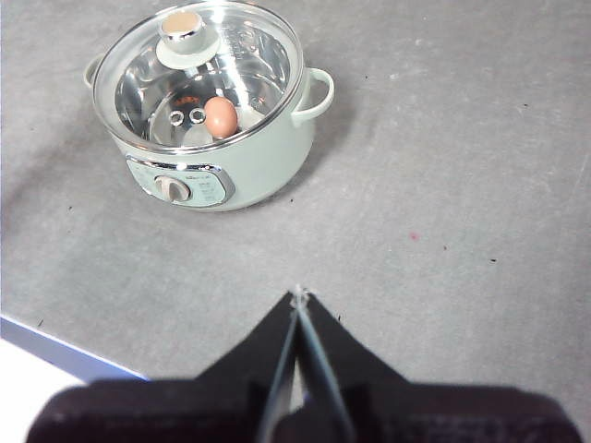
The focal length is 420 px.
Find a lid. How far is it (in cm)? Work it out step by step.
Pixel: (198, 53)
Endpoints: (94, 98), (301, 56)
Size in the image = √((301 − 94)² + (98 − 56)²) = 211 px
Real size ≈ 23.8 cm
Depth = focal length × real size / size in the image = 420 × 23.8 / 211 = 47.4 cm
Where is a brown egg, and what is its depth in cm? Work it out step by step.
Pixel: (220, 113)
Endpoints: (206, 117), (236, 117)
Size in the image = 236 − 206 = 30 px
Real size ≈ 3.7 cm
Depth = focal length × real size / size in the image = 420 × 3.7 / 30 = 51.8 cm
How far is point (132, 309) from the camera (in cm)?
48.3
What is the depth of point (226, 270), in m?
0.494
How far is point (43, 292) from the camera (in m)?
0.504
